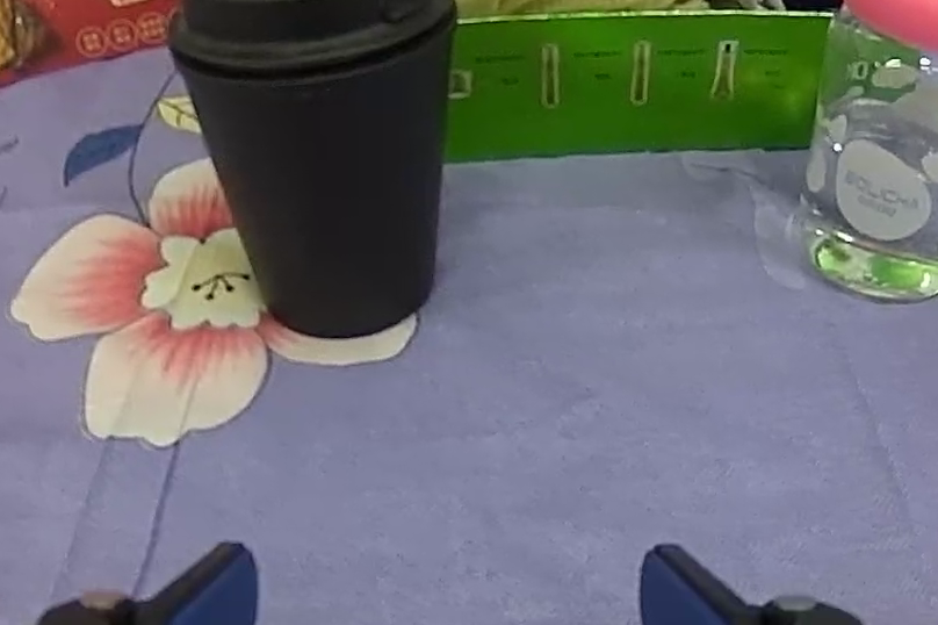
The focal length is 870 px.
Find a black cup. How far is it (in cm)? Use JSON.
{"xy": [322, 136], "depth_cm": 23.3}
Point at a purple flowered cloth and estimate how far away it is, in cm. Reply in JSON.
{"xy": [496, 461], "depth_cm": 24.9}
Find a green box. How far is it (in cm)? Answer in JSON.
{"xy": [623, 95], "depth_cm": 34.7}
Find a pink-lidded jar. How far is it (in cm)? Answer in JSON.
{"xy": [907, 113], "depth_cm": 24.9}
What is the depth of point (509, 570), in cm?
22.1
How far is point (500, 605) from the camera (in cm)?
21.4
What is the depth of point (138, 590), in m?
0.217
